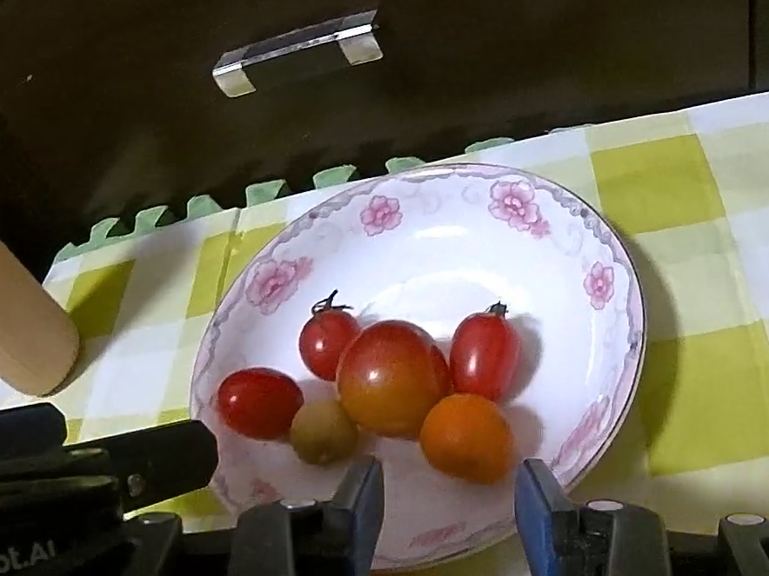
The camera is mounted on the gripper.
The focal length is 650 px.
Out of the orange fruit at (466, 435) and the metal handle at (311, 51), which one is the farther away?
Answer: the metal handle
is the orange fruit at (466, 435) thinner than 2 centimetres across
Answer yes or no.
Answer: no
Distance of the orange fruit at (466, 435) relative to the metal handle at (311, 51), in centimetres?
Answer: 19.8 centimetres
